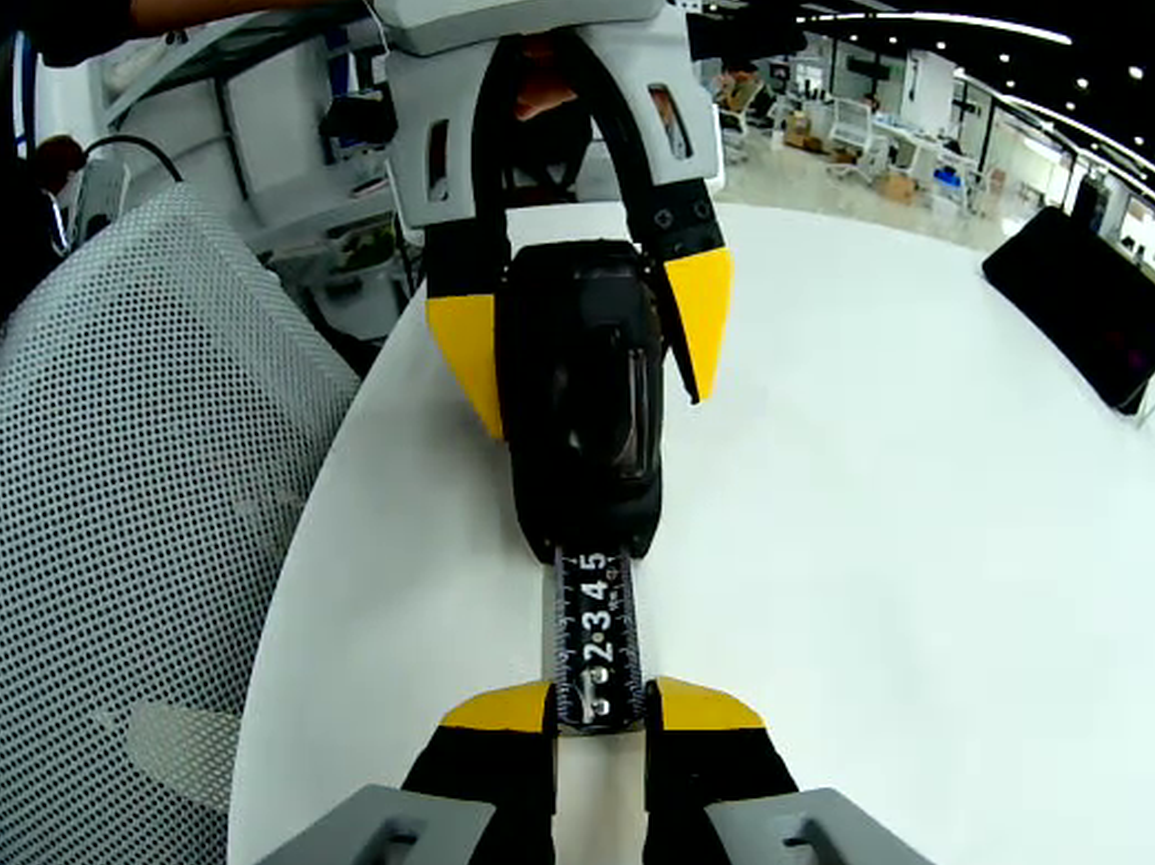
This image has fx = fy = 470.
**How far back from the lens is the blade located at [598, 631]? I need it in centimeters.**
12.8 centimeters

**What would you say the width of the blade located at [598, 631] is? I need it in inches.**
0.9 inches

